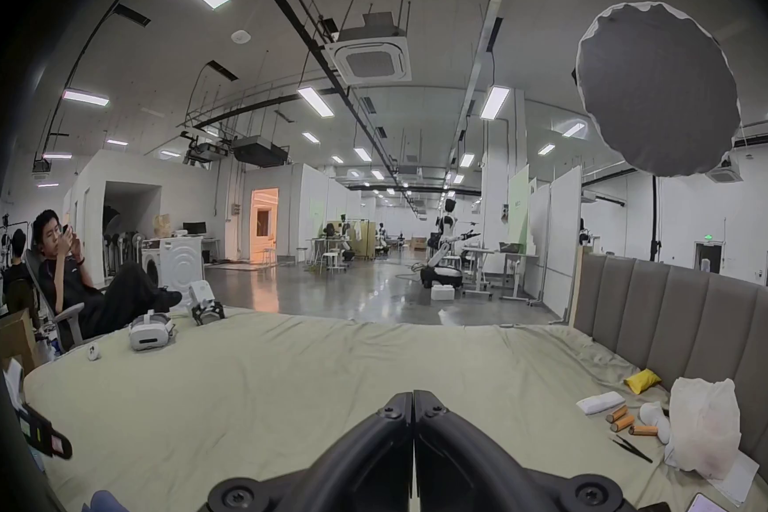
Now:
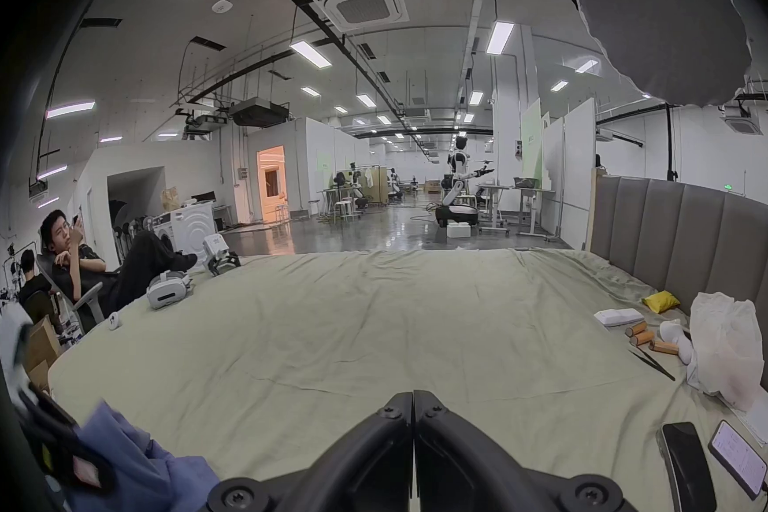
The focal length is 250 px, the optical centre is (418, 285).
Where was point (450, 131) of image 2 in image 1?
[440, 191]
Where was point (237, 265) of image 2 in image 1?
[221, 316]
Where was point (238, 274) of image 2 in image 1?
[222, 328]
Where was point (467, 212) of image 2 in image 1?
[452, 275]
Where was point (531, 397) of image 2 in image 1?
hidden
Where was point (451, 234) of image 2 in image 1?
[435, 296]
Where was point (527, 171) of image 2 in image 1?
[512, 236]
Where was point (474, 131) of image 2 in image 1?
[462, 192]
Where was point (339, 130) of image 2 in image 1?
[334, 180]
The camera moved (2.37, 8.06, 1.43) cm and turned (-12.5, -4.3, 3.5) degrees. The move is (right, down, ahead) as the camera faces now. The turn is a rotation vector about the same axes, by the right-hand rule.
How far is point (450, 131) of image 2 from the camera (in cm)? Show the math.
In image 1: (440, 191)
Lens distortion: too large to triangulate
Depth ~ 603.8 cm
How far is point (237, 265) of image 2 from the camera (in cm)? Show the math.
In image 1: (221, 316)
Lens distortion: too large to triangulate
Depth ~ 97.8 cm
